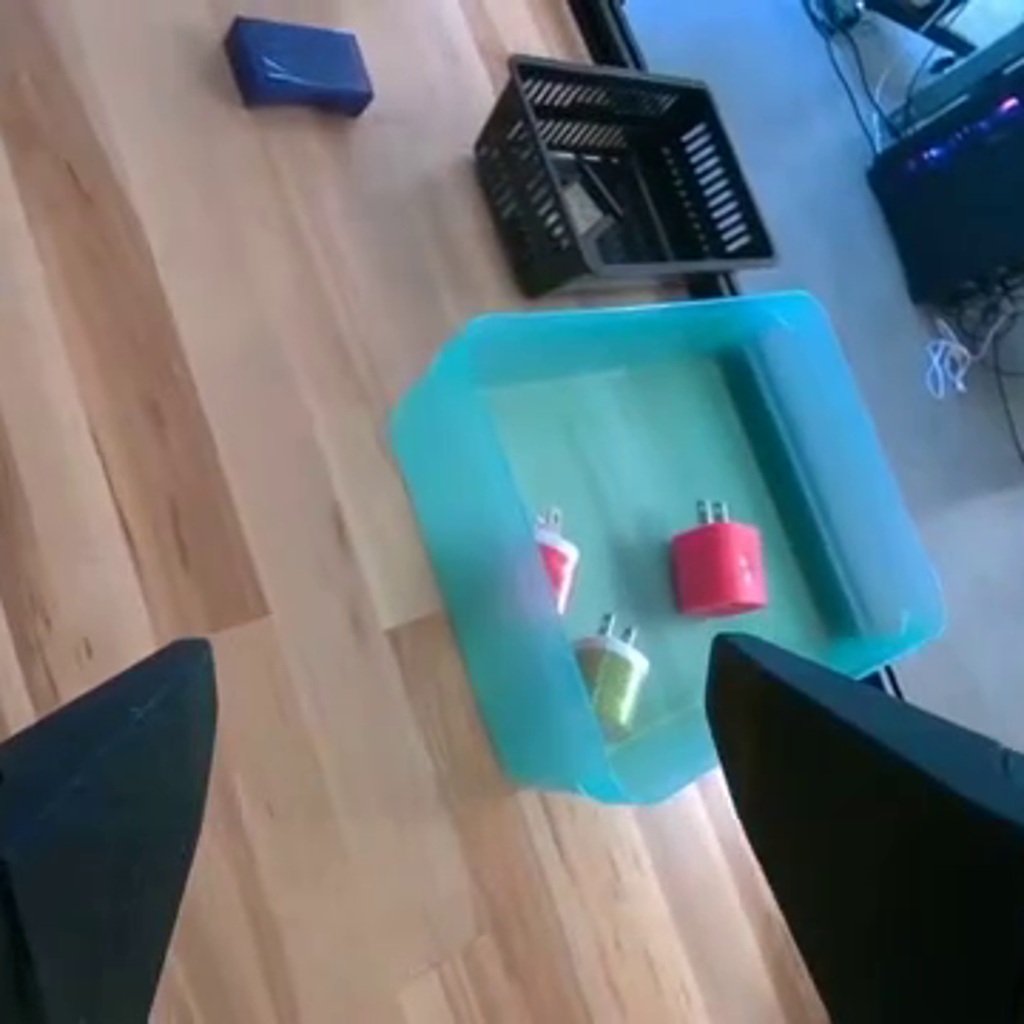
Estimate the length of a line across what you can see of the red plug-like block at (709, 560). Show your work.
Actual size ≈ 3.8 cm
Edge pixels: (675, 563), (760, 556)
Size in the image = √((760 − 675)² + (563 − 556)²) = 85 px
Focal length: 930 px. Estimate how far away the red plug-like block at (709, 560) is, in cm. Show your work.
Depth = focal length × actual size / size in the image = 930 × 3.8 / 85 = 41.6 cm
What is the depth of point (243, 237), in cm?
37.6
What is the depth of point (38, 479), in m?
0.30
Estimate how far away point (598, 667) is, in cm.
37.3
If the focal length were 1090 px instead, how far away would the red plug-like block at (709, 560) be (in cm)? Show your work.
Depth = focal length × actual size / size in the image = 1090 × 3.8 / 85 = 48.7 cm
